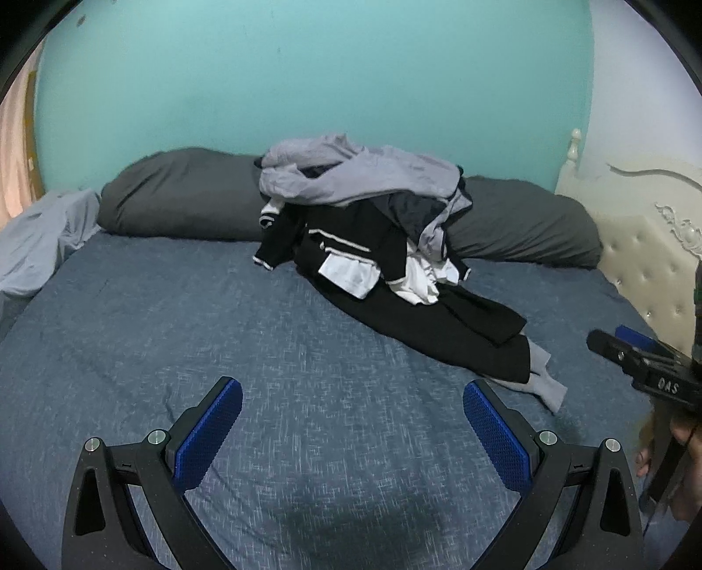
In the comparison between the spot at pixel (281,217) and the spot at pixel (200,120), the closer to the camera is the spot at pixel (281,217).
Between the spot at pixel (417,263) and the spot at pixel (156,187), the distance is 72.3 centimetres.
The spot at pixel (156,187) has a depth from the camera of 56.6 centimetres.
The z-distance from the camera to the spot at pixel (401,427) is 33.1 centimetres.
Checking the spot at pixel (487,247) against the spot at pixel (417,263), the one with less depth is the spot at pixel (417,263).
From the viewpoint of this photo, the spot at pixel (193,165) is 63.2 centimetres away.
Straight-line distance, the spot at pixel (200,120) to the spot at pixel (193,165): 24.1 centimetres.
